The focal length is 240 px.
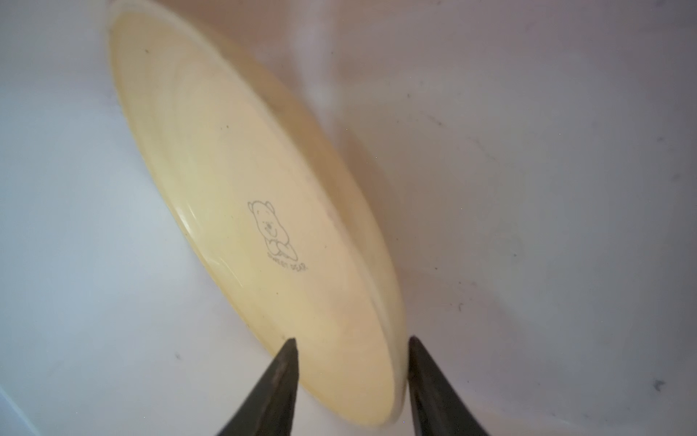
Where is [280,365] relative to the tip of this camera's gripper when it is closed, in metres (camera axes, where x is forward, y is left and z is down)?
(-0.012, 0.023, -0.003)

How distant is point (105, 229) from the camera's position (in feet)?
0.532

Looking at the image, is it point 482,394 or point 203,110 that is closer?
point 203,110

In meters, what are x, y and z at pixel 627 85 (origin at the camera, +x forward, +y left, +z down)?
(0.076, -0.086, -0.037)

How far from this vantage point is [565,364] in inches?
4.64

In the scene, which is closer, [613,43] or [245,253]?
[613,43]

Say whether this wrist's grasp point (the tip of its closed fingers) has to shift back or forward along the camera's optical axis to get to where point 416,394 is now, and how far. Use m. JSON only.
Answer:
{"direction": "back", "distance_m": 0.019}

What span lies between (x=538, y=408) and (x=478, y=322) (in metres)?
0.057

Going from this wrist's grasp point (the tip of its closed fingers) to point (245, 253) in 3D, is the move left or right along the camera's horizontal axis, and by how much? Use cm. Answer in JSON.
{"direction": "left", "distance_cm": 6.5}

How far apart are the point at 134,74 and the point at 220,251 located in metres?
0.101

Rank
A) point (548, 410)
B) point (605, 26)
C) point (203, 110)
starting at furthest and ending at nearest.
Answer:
1. point (548, 410)
2. point (203, 110)
3. point (605, 26)

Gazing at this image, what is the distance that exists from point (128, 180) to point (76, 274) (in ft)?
0.203

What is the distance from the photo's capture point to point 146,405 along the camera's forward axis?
0.160 meters

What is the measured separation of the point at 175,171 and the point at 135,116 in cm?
3.1

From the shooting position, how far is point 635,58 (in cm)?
7.3

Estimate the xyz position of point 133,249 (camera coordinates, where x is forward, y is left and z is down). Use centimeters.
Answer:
(17.3, 15.4, 2.4)

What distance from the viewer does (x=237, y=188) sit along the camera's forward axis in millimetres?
126

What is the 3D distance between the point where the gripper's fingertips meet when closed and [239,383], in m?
0.131

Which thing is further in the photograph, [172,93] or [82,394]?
[82,394]

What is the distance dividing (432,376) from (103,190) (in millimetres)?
211

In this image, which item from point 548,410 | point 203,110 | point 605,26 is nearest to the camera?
point 605,26

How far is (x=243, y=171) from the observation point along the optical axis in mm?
115

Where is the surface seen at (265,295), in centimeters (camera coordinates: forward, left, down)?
(15.8, 5.5, 5.0)

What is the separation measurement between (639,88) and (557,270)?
6.6 centimetres

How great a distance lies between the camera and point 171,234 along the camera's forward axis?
187 mm

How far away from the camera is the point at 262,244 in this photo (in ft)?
0.455

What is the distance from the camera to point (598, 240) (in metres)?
0.094
